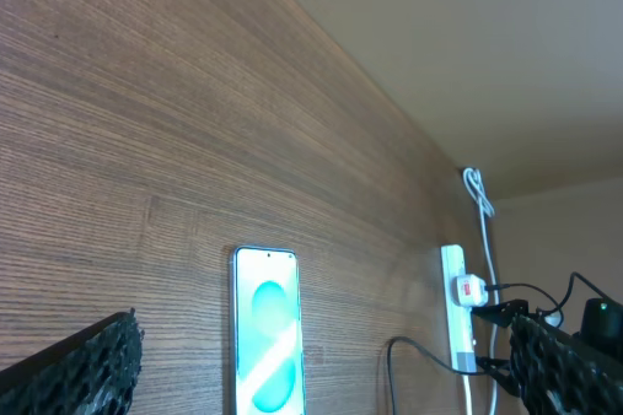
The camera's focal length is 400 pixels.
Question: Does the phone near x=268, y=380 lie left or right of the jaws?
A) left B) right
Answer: A)

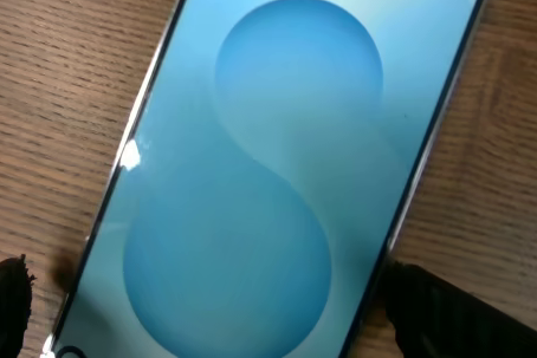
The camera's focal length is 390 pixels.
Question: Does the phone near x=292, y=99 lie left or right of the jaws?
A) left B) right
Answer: B)

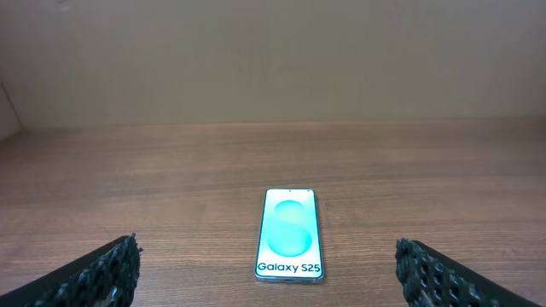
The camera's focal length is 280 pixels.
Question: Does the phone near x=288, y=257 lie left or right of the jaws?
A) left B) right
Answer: B)

